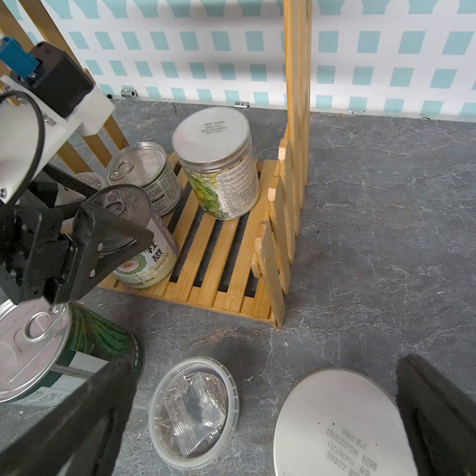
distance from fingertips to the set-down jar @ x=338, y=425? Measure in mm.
~114 mm
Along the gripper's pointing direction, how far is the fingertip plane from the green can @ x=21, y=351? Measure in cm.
~7.9 cm
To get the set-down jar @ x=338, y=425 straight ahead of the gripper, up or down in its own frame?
down
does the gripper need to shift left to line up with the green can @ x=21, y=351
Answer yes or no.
yes
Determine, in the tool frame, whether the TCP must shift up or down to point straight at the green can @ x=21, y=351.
down
